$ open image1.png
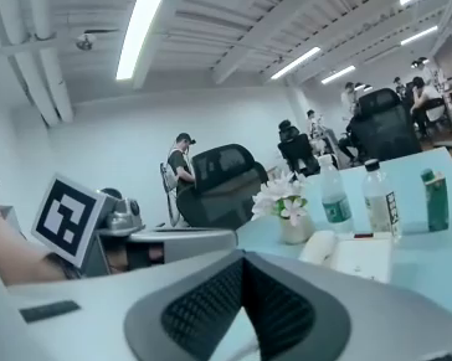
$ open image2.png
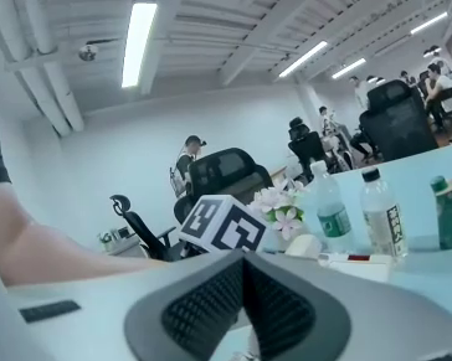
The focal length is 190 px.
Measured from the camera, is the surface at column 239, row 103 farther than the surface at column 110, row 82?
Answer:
yes
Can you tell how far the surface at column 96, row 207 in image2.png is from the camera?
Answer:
The depth is 2.42 m.
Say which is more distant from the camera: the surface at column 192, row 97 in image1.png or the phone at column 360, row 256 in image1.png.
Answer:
The surface at column 192, row 97 in image1.png, I'd say.
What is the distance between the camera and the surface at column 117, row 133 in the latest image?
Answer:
Roughly 2.62 m from the viewpoint.
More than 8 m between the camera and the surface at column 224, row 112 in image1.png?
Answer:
no
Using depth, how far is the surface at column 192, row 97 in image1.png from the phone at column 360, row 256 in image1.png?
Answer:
Around 3.45 m.
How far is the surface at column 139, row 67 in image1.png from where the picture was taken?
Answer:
Approximately 2.25 m.
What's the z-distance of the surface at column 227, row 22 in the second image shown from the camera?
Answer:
Roughly 2.22 m.
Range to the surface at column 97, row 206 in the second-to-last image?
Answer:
Its depth is about 0.14 m.
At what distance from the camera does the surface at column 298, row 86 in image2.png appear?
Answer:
That's 4.34 m.
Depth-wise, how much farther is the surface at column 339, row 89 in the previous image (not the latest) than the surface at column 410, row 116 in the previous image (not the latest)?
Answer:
It's 3.37 m deeper.
